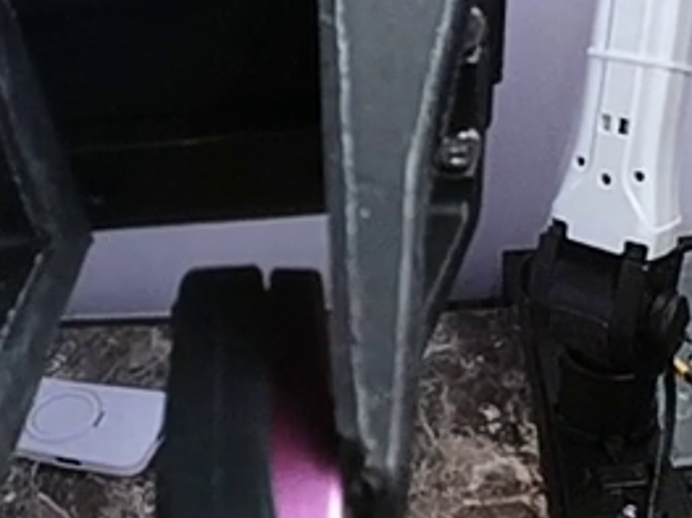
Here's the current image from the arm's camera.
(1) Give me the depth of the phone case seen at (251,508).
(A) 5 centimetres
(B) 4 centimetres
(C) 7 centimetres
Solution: C
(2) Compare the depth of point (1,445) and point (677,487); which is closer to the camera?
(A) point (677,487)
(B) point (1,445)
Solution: B
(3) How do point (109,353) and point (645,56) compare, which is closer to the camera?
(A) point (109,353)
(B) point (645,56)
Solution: B
